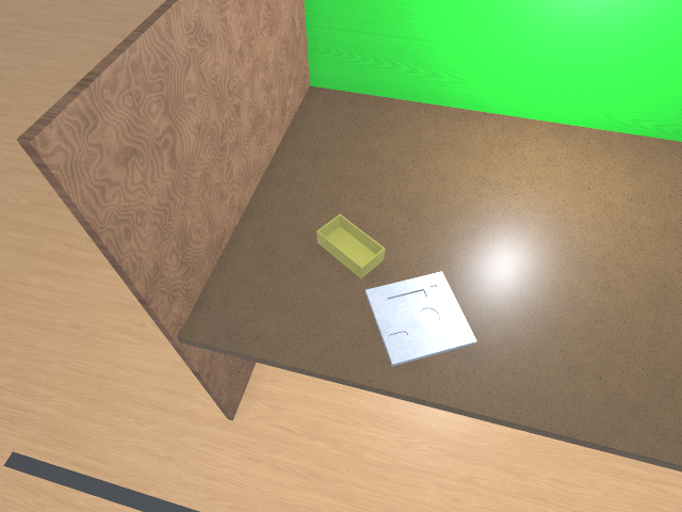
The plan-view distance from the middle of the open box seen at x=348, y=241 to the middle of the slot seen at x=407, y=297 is 20.3 cm.
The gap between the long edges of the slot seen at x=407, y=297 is 2.2 cm.
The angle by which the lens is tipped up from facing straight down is 36 deg.
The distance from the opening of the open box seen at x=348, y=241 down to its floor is 4.6 cm.
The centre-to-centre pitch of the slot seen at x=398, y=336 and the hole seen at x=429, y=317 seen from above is 9.2 cm.
